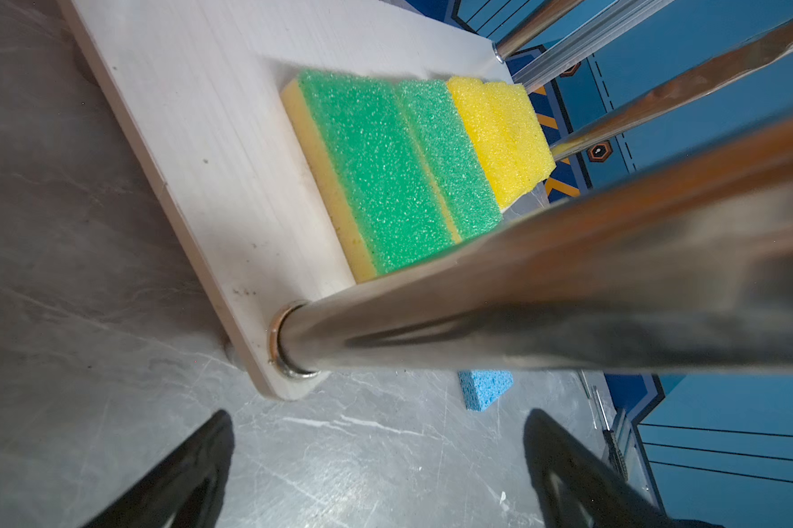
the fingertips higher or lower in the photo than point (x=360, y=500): higher
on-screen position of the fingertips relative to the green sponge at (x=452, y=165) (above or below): below
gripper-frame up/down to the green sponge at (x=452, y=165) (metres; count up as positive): 0.045
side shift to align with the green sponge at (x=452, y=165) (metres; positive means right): 0.055
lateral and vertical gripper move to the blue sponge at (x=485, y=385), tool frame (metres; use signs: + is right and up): (0.106, -0.151)
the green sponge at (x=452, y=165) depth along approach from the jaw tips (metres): 0.159
